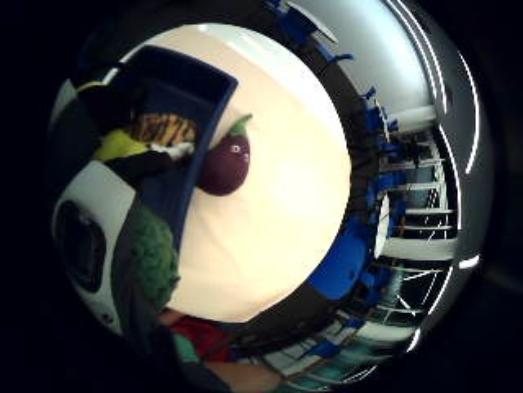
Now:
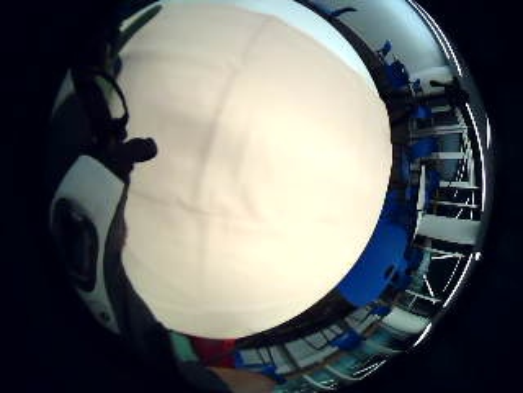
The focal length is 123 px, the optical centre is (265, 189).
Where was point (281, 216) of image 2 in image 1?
[285, 220]
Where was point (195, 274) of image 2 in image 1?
[243, 249]
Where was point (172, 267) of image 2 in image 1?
[231, 245]
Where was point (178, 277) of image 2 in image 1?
[232, 252]
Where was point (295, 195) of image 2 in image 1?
[290, 211]
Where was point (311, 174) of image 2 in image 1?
[298, 202]
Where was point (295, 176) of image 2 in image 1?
[291, 202]
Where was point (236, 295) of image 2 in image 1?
[258, 265]
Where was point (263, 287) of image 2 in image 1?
[273, 260]
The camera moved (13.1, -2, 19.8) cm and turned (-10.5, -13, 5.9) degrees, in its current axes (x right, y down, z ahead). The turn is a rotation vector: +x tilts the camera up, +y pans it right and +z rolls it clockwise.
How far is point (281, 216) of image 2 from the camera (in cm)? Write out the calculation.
In image 1: (285, 220)
Lens distortion: small
With the camera's turn undone = (285, 220) rotated by (10.5, 13, -5.9) degrees = (316, 194)
Disparity in x = 316 − 281 = 35 px
Pixels from centre = 316 − 265 = 51 px
Depth = (focal length × move right − pixels from centre × move ahead) ÷ disparity = (123 × 13.1 − 51 × 19.8) ÷ 35 = (1611.3 − 1009.8) ÷ 35 = 601.5 ÷ 35 = 17.2 cm
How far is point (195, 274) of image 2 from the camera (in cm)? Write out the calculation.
In image 1: (243, 249)
Lens distortion: too large to triangulate
Depth by eye ≈ 14.2 cm
